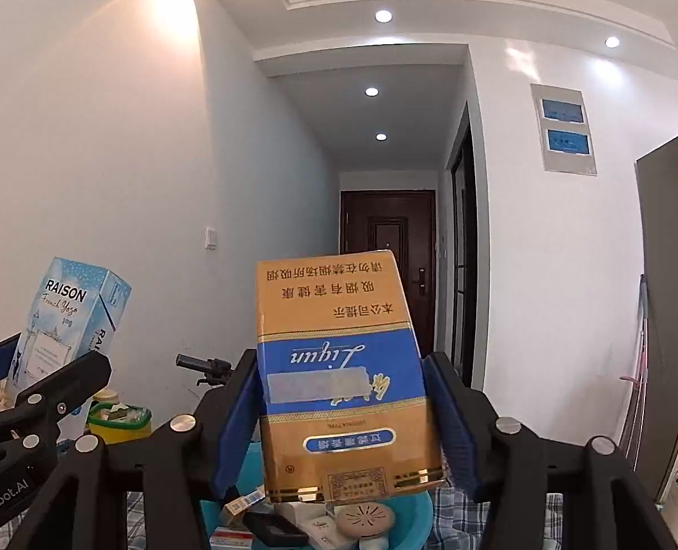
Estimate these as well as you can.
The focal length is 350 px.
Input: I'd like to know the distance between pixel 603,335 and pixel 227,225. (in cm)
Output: Roughly 200 cm.
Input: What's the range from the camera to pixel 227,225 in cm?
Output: I'd say 165 cm.
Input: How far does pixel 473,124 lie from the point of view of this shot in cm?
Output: Looks like 170 cm.
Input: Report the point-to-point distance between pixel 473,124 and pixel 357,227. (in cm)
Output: The distance is about 274 cm.
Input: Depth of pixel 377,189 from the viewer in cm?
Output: 432 cm.
